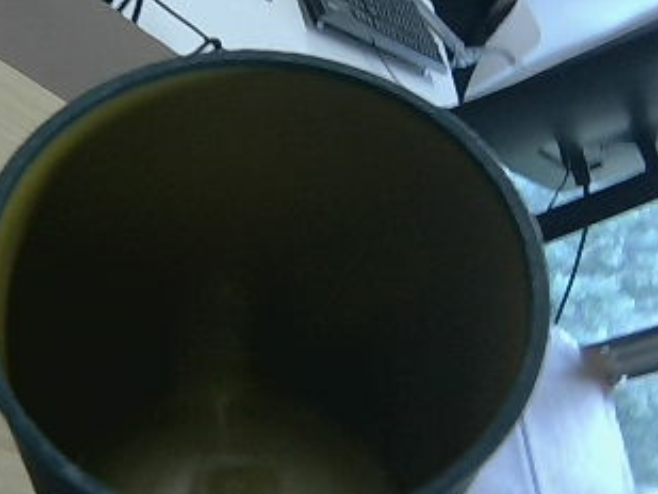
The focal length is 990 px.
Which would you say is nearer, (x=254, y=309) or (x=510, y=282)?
(x=510, y=282)

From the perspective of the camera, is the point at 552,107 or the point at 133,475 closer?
the point at 133,475

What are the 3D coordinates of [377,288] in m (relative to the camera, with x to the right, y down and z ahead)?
(0.008, 0.007, 0.172)

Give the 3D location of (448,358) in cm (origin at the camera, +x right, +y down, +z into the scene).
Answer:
(1.9, 1.8, 16.4)

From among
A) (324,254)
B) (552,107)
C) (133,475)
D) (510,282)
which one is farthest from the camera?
(552,107)

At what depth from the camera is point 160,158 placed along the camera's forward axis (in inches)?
6.10

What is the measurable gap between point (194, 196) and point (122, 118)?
2.3 centimetres

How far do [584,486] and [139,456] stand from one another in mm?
1106

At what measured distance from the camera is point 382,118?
0.488 feet

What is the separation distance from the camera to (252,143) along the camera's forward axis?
158 mm

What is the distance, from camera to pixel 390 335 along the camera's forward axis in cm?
17.7

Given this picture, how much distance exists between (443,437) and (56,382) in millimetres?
66

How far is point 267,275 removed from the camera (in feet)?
0.59

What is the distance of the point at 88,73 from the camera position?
1.969 ft

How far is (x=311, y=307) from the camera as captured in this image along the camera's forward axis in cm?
18.2

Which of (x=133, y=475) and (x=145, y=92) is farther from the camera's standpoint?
(x=133, y=475)

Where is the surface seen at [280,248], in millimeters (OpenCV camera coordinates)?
(-9, 0, 175)

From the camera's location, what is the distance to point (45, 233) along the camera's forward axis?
148 millimetres

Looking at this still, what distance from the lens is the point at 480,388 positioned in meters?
0.15

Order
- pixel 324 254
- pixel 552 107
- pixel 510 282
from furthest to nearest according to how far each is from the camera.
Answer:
pixel 552 107
pixel 324 254
pixel 510 282

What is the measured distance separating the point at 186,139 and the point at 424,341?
0.05m

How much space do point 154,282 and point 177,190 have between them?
0.02m

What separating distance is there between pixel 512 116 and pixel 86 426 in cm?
102.6
